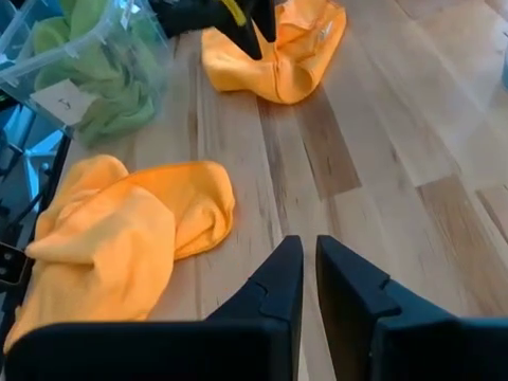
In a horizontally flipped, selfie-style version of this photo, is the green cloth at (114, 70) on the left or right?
Right
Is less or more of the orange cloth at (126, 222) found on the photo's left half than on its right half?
More
